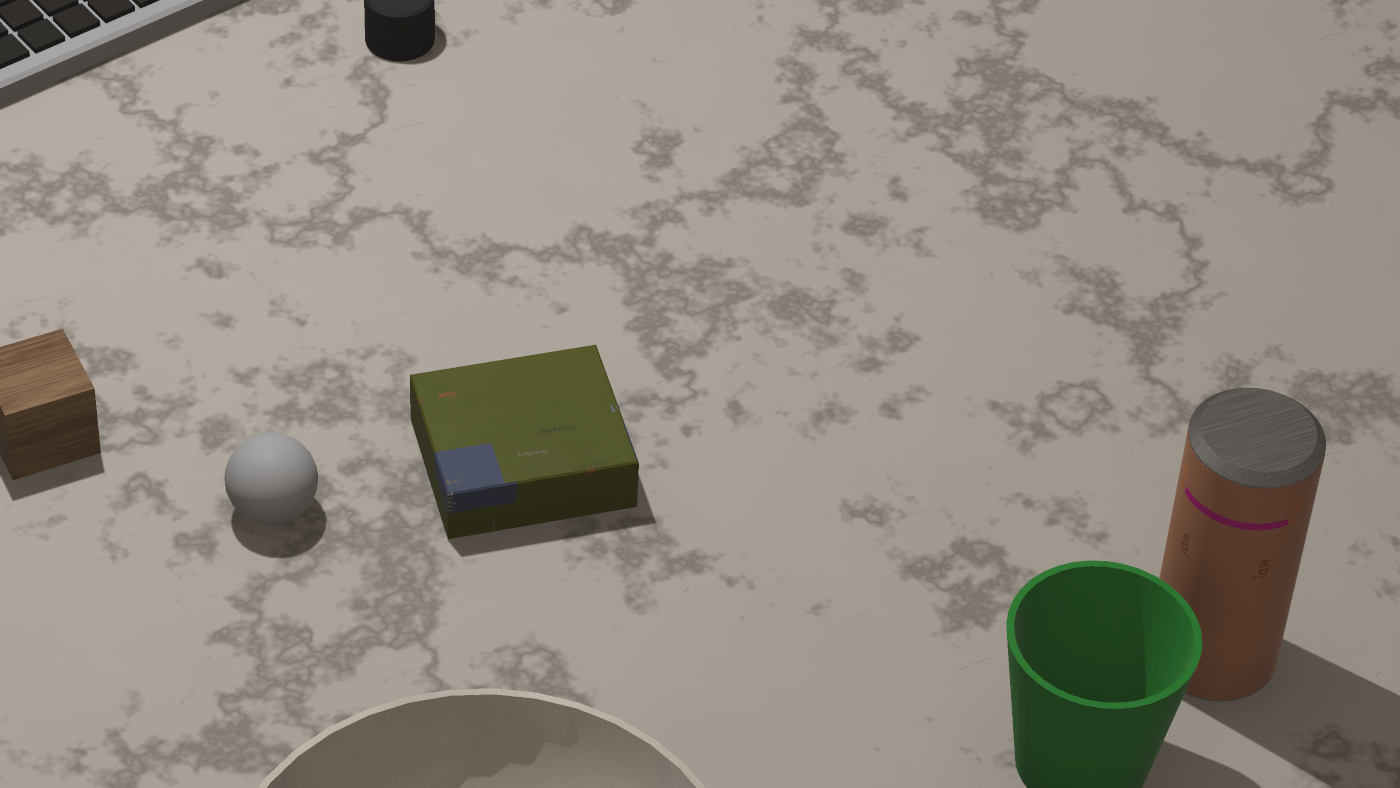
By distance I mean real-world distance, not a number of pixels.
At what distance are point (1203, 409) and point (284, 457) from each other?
1.236 ft

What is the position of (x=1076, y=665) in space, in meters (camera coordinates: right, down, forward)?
(0.150, 0.108, 1.523)

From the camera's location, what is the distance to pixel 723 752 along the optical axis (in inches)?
59.83

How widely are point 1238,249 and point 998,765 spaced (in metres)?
0.330

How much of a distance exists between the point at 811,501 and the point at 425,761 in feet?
0.778

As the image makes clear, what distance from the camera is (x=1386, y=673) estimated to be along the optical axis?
1564 mm

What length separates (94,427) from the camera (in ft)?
5.273

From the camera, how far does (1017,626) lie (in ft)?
4.857

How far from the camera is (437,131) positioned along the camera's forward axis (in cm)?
177.2

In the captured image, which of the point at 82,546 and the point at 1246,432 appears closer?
the point at 1246,432

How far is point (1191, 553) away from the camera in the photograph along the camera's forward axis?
1.495 metres

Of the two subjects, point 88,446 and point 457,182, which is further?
point 457,182

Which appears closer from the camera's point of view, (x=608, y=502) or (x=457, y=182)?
(x=608, y=502)

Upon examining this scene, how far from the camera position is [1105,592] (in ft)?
4.923

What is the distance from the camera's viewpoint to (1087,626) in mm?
1511

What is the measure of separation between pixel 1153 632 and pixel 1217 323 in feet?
0.806

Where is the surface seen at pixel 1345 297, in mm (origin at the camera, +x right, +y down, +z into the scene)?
(290, -43, 1720)
